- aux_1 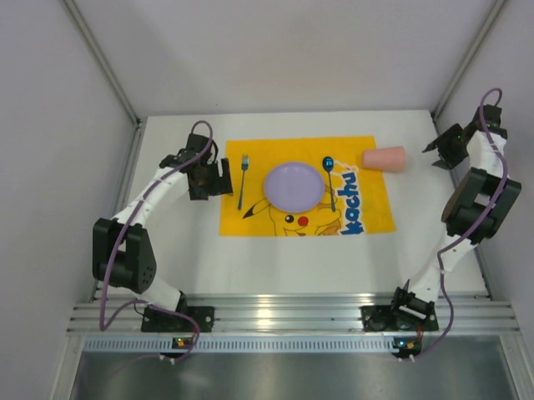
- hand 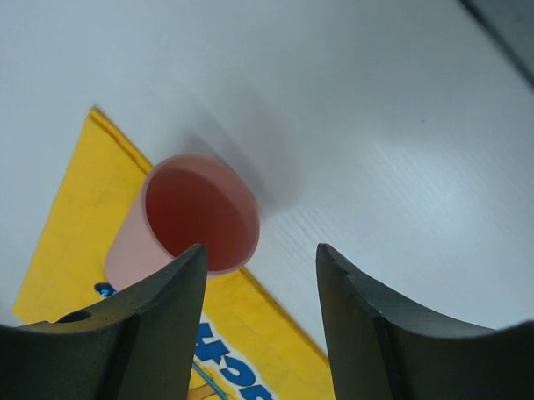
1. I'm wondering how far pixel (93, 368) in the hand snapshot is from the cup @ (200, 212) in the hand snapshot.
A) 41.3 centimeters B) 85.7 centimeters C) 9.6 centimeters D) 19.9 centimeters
D
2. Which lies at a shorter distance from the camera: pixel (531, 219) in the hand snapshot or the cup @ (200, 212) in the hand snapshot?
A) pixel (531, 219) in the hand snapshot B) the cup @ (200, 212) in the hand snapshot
A
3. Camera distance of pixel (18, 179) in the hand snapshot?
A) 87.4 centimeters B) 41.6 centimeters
B
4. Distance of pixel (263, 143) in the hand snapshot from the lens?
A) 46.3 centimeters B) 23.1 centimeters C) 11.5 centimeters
B
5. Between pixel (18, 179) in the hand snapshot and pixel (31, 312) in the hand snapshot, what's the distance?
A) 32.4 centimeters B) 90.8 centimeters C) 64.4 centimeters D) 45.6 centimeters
A
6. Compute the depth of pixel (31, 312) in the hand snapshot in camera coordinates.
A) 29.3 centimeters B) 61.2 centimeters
B
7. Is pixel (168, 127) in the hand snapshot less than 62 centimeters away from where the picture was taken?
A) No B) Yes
B
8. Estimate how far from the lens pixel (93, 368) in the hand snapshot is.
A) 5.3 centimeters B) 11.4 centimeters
A
